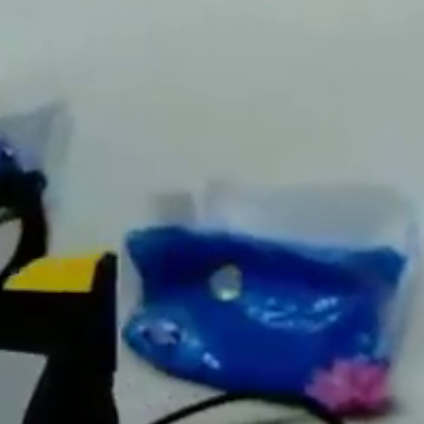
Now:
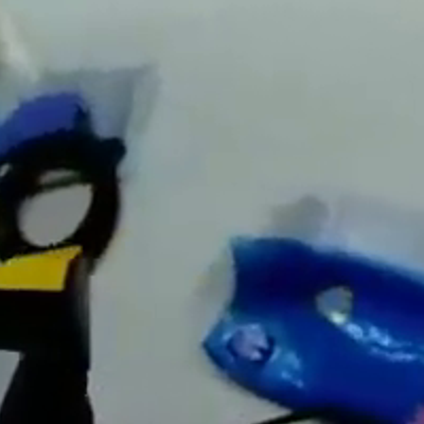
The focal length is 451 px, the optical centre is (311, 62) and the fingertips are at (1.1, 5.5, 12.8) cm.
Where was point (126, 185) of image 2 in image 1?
[50, 213]
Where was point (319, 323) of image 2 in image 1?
[215, 303]
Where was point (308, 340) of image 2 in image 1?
[210, 320]
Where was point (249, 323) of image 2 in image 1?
[160, 312]
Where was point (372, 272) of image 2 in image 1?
[254, 248]
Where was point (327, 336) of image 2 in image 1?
[226, 314]
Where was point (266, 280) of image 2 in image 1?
[163, 269]
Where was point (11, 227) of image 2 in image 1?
out of view
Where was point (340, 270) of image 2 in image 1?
[225, 250]
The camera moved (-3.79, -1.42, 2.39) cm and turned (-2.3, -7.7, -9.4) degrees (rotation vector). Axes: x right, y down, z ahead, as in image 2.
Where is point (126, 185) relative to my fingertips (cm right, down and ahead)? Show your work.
Same point in image 1: (50, 213)
Lens distortion: too large to triangulate
Depth by eye ≈ 27.1 cm
Right of the camera ≈ -12.2 cm
Down from the camera ≈ 8.1 cm
From the fingertips = (right, down, depth) − fingertips = (-12.2, 8.1, 27.1) − (1.1, 5.5, 12.8) = (-13.3, 2.6, 14.3) cm
Would the fingertips close on that exact spot? no
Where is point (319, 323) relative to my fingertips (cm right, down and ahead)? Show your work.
Same point in image 1: (215, 303)
Lens distortion: too large to triangulate
Depth by eye ≈ 16.7 cm
Right of the camera ≈ 0.3 cm
Down from the camera ≈ 11.0 cm
From the fingertips = (right, down, depth) − fingertips = (0.3, 11.0, 16.7) − (1.1, 5.5, 12.8) = (-0.8, 5.5, 3.9) cm
Would the fingertips close on that exact spot? no
